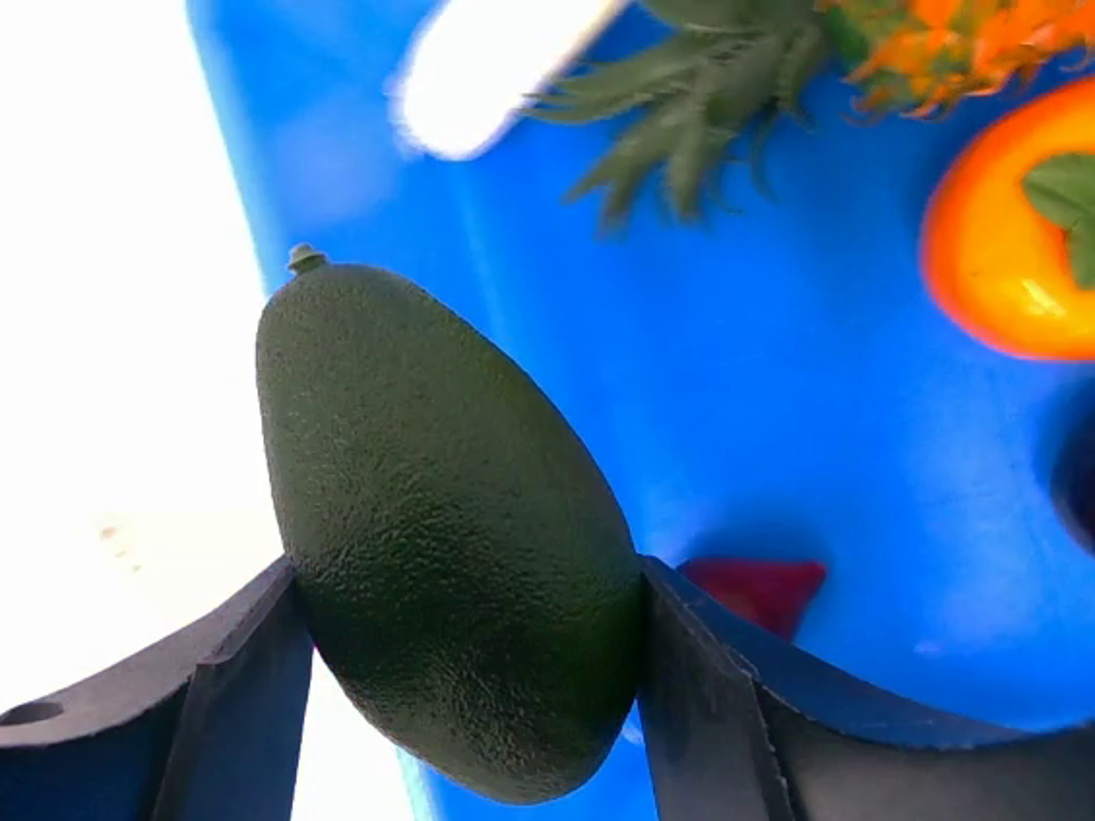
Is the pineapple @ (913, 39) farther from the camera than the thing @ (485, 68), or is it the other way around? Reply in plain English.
It's the thing @ (485, 68).
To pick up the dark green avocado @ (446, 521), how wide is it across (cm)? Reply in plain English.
Roughly 5.2 cm.
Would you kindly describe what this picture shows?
A dark two-fingered gripper holds a dark green avocado above a blue surface, with a spiky-leaved pineapple, a shiny orange fruit with green leaves and a few other items around it.
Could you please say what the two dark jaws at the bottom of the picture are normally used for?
Grasping and holding objects
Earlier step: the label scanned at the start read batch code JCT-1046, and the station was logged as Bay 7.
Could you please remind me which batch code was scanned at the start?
The batch code scanned at the start was JCT-1046.
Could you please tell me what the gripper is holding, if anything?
A dark green avocado
